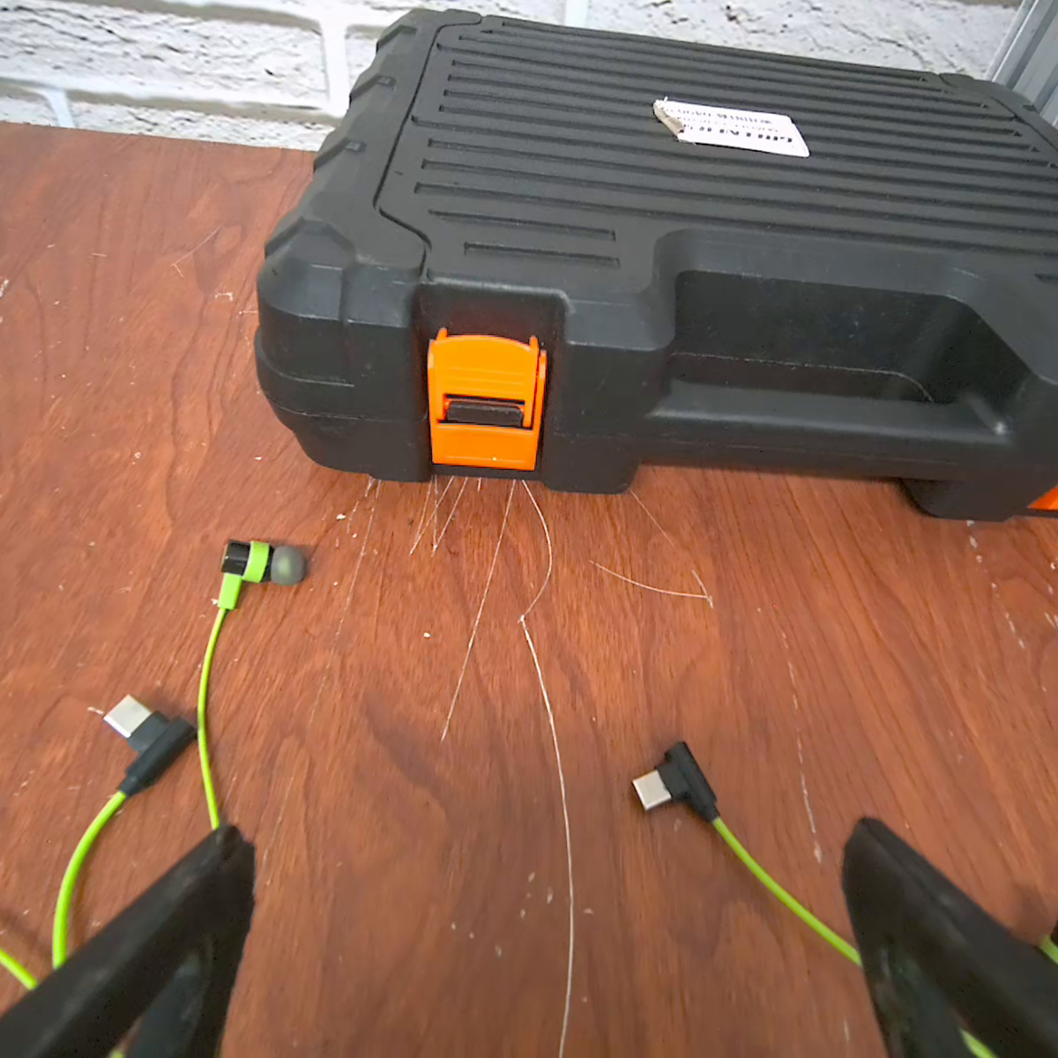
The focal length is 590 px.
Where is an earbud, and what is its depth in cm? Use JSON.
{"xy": [253, 560], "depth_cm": 18.1}
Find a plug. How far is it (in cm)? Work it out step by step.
Location: (159, 736)
Edges: (106, 713), (166, 768)
Apparent size = √((166 - 106)² + (768 - 713)²) = 81 px
True size ≈ 2.1 cm
Distance from the camera = focal length × true size / apparent size = 590 × 2.1 / 81 = 15.3 cm
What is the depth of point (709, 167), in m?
0.218
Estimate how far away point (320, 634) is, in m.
0.179
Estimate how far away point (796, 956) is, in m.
0.142
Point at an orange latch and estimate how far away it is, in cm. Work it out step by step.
Location: (482, 372)
Edges: (479, 466), (489, 336)
Apparent size = √((489 - 479)² + (466 - 336)²) = 130 px
True size ≈ 4.1 cm
Distance from the camera = focal length × true size / apparent size = 590 × 4.1 / 130 = 18.6 cm
